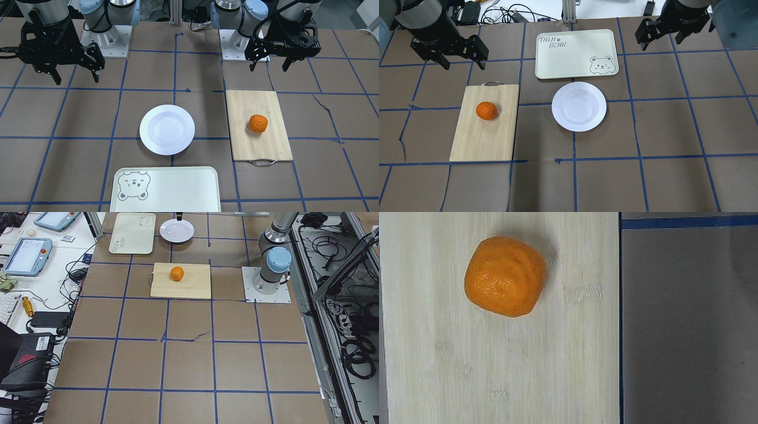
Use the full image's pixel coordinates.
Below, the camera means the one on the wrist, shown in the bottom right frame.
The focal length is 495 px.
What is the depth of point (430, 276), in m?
0.505
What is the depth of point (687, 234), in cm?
49.6
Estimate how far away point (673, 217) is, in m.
0.495
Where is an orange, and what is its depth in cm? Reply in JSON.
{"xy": [505, 276], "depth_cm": 43.0}
